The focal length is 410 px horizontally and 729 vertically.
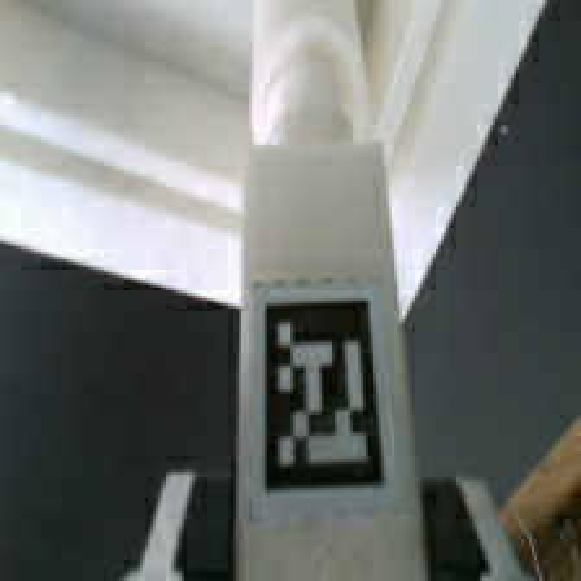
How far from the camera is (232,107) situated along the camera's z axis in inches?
5.61

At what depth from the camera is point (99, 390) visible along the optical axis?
0.728 ft

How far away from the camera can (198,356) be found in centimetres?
21.2

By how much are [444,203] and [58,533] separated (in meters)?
0.30

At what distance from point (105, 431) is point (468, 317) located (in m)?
0.20

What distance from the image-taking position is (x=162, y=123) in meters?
0.13

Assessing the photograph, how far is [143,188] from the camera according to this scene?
131 mm

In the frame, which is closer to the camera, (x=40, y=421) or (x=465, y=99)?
(x=465, y=99)

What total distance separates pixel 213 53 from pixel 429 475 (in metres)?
0.21

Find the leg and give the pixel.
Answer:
(317,338)

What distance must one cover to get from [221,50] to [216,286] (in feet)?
0.15

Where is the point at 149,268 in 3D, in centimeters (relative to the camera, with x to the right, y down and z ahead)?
(-5.0, -0.3, 14.1)

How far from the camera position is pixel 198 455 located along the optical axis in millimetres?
254

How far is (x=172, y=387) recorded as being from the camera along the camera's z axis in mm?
223

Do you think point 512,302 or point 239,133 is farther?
point 512,302

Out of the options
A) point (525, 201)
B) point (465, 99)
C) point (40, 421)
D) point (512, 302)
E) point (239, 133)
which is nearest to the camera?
point (465, 99)

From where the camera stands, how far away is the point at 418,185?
128mm

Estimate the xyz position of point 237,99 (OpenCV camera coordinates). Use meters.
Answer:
(-0.020, -0.037, 0.144)
